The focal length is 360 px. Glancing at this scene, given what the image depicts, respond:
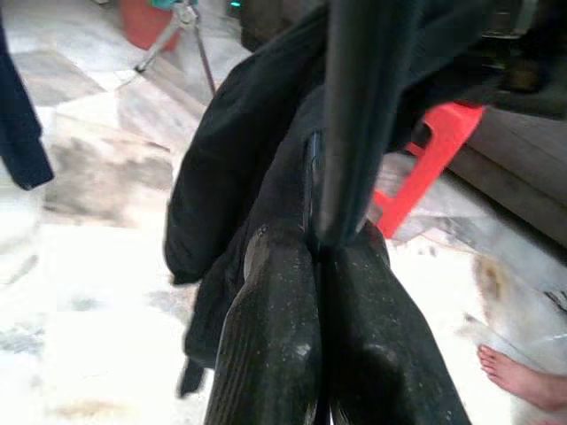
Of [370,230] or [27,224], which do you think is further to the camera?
[27,224]

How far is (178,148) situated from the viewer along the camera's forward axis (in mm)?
1080

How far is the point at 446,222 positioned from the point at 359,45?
1358mm

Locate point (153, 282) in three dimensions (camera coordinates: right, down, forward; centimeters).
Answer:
(-31.5, 17.2, 83.8)

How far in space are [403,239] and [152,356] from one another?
82.6cm

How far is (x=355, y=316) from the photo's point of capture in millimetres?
58

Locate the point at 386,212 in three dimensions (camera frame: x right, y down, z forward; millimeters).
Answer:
(313, 10, 1132)

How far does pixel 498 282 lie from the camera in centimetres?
119.1

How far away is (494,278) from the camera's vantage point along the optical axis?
1196 millimetres

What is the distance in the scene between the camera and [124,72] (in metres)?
1.20

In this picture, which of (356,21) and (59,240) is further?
(59,240)

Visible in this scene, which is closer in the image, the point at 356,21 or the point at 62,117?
the point at 356,21

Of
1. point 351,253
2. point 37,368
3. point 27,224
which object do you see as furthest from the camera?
point 27,224

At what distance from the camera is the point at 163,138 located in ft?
3.56

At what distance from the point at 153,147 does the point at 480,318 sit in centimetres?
110.8

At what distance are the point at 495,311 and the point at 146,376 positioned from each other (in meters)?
1.02

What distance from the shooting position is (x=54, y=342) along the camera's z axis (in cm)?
71.2

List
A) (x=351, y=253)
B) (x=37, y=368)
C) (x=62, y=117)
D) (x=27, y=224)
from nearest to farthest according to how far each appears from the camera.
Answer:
1. (x=351, y=253)
2. (x=37, y=368)
3. (x=27, y=224)
4. (x=62, y=117)

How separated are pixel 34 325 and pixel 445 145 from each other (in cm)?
101.1

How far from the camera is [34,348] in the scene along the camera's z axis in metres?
0.70

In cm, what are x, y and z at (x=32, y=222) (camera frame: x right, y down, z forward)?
(-60.0, 3.1, 83.2)

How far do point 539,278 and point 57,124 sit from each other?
1.64 m

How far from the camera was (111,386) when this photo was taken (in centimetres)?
70.3
